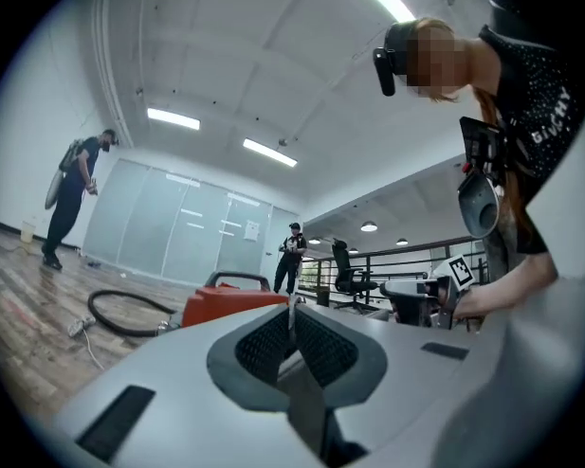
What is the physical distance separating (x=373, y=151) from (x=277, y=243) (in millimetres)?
3394

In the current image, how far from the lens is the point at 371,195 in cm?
274.4

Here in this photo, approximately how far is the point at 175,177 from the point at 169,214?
98.3 cm

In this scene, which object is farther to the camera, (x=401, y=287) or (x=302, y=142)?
(x=302, y=142)

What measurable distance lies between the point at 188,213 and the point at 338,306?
365.7 cm

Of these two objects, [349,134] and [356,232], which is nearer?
[349,134]

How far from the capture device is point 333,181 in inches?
148.90

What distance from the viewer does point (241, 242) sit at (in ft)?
11.457

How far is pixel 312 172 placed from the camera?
14.400 feet

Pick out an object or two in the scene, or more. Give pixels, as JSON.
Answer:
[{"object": "hose", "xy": [110, 324]}]

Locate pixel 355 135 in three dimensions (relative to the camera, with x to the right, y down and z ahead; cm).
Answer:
(159.2, -250.2, 303.8)

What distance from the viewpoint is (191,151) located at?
122.20 inches

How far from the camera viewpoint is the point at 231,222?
3449mm

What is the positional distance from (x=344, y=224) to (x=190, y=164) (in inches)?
270.81

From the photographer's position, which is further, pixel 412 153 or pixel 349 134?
pixel 349 134

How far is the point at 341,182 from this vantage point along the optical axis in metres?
3.466

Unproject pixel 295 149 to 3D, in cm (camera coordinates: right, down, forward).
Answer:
(7.6, -235.5, 360.8)

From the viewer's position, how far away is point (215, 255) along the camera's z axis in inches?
122.52
